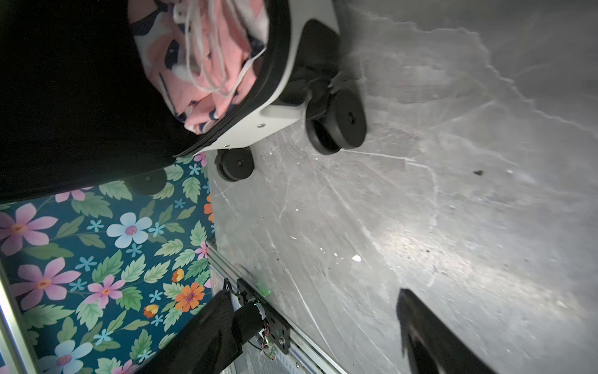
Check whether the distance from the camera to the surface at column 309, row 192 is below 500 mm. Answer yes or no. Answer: Yes.
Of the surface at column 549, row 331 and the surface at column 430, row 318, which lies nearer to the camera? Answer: The surface at column 430, row 318.
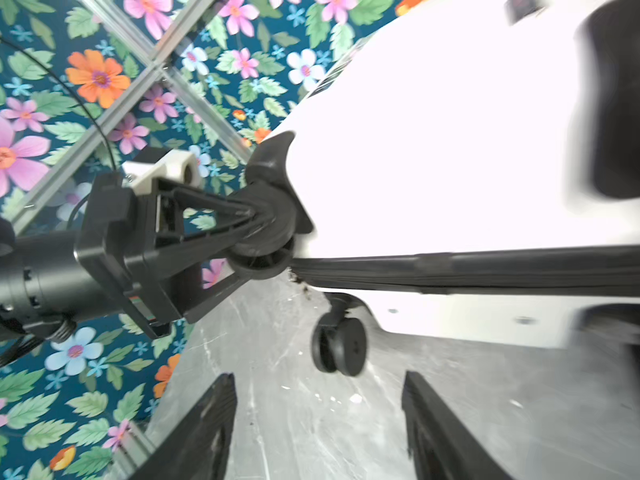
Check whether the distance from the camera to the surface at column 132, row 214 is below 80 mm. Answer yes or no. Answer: No.
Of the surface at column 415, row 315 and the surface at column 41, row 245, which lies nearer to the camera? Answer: The surface at column 41, row 245.
